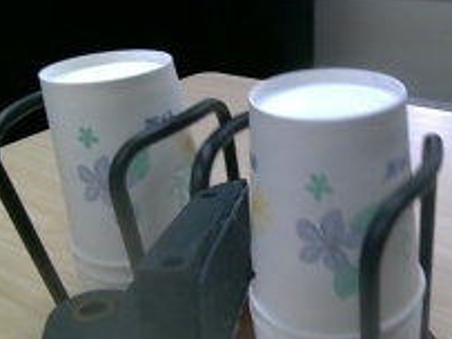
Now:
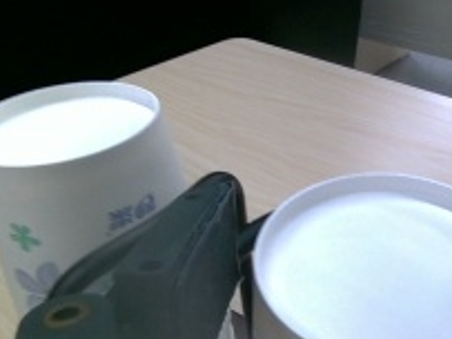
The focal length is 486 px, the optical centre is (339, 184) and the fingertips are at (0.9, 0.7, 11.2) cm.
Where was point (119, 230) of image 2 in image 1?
[151, 129]
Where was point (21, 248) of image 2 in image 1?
[84, 147]
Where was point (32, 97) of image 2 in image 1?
[79, 61]
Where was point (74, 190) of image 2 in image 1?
[122, 101]
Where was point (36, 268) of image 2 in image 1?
[94, 162]
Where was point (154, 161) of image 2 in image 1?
[170, 90]
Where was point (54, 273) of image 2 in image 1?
[106, 164]
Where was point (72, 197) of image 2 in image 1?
[121, 106]
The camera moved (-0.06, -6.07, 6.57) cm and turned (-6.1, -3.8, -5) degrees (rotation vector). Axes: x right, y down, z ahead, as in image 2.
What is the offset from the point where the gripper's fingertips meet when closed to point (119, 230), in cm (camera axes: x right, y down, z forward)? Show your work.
In image 1: (151, 129)
Lens distortion: small
Without the rotation = (151, 129) rotated by (6.1, 3.8, 5) degrees = (192, 63)
Shift in y = 63 - 230 = -167 px
Pixels from centre = 63 - 184 = -121 px
Depth = (focal length · move down - pixels from centre · move ahead) / shift = (486 · (-6.07) - (-121) · 6.57) / (-167) = (-2950.02 - (-794.97)) / (-167) = -2155.05 / (-167) = 12.9 cm
Right of the camera = (x - centre x) · depth / focal length = (119 - 339) · 12.9 / 486 = -5.8 cm
Down from the camera = (y - centre y) · depth / focal length = (230 - 184) · 12.9 / 486 = 1.2 cm
From the fingertips = (right, down, depth) - fingertips = (-5.8, 1.2, 12.9) - (0.9, 0.7, 11.2) = (-6.7, 0.5, 1.7) cm
Between the fingers? no
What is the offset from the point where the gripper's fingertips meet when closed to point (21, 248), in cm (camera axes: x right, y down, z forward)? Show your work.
In image 1: (84, 147)
Lens distortion: small
Without the rotation = (84, 147) rotated by (6.1, 3.8, 5) degrees = (126, 76)
Shift in y = 76 - 248 = -172 px
Pixels from centre = 76 - 184 = -108 px
Depth = (focal length · move down - pixels from centre · move ahead) / shift = (486 · (-6.07) - (-108) · 6.57) / (-172) = (-2950.02 - (-709.56)) / (-172) = -2240.46 / (-172) = 13.0 cm
Right of the camera = (x - centre x) · depth / focal length = (21 - 339) · 13.0 / 486 = -8.5 cm
Down from the camera = (y - centre y) · depth / focal length = (248 - 184) · 13.0 / 486 = 1.7 cm
From the fingertips = (right, down, depth) - fingertips = (-8.5, 1.7, 13.0) - (0.9, 0.7, 11.2) = (-9.4, 1.0, 1.8) cm
Between the fingers? no
